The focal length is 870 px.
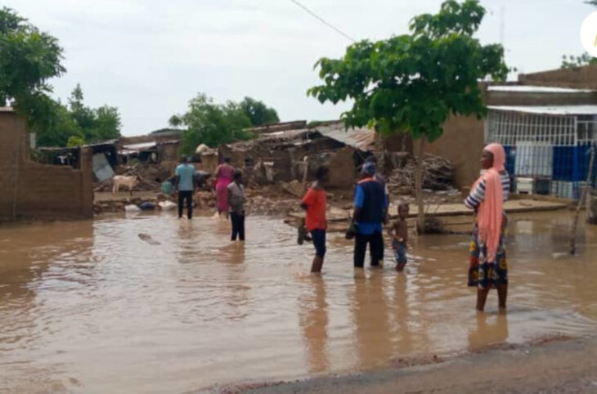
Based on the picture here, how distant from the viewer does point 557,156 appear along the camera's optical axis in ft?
73.6

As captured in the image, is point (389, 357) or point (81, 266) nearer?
point (389, 357)

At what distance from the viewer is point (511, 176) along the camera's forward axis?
78.2ft

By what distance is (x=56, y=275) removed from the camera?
12.1m

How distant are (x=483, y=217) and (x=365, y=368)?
8.22 ft

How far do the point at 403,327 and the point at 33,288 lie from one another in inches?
205

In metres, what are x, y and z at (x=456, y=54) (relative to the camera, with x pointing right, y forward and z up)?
(2.63, 14.45, 2.37)

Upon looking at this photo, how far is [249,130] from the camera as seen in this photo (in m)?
35.7

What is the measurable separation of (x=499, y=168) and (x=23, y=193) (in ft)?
44.3

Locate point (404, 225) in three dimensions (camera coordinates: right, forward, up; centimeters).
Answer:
(146, 1199, -39)

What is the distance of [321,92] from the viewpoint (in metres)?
15.2

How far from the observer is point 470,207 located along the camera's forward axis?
28.8 feet

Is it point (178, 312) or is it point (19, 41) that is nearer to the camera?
point (178, 312)

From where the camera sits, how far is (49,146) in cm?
3959

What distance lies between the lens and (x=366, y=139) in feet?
97.1

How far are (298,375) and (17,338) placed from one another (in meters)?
3.04

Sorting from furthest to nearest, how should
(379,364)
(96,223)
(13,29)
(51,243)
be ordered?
(13,29), (96,223), (51,243), (379,364)

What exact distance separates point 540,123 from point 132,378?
722 inches

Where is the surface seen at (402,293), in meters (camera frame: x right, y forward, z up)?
(1.23, 10.26, -1.14)

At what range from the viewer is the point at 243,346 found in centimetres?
761

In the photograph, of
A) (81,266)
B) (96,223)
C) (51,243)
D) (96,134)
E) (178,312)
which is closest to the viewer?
(178,312)

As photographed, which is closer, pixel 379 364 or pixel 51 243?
pixel 379 364

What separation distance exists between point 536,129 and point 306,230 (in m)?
12.9
